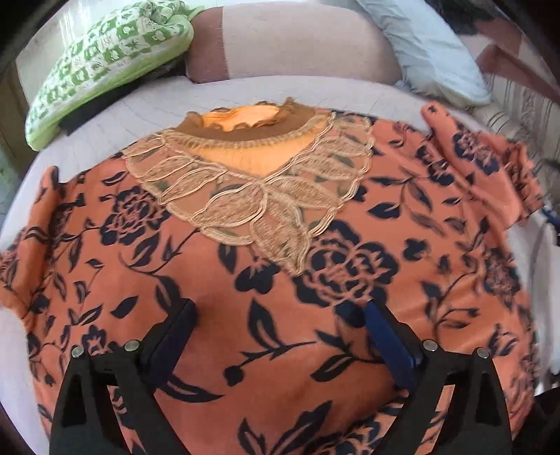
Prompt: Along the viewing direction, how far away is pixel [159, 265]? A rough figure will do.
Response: Pixel [159, 265] sits about 5 inches away.

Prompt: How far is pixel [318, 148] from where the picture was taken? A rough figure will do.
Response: It's about 7 inches away.

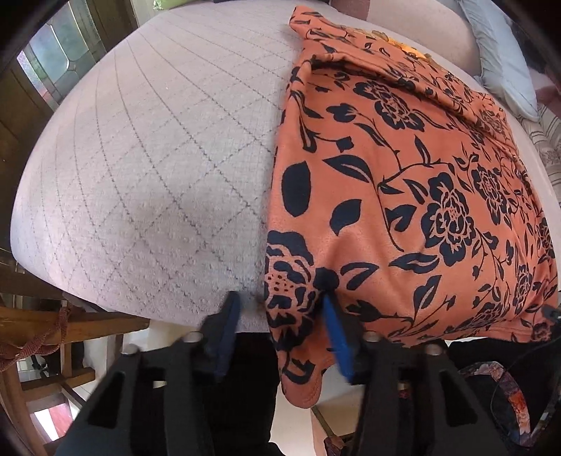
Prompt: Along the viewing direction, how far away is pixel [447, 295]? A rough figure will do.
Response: Pixel [447, 295] sits about 5 inches away.

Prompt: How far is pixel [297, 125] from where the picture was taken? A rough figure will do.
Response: It's about 5 inches away.

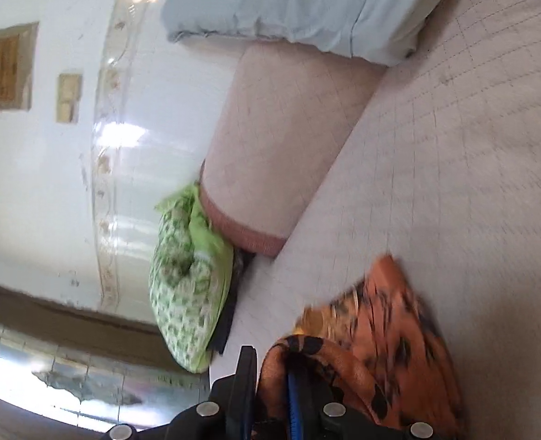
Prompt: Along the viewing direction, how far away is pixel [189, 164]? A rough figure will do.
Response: Pixel [189, 164] sits about 34 inches away.

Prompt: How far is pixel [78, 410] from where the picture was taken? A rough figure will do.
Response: It's about 32 inches away.

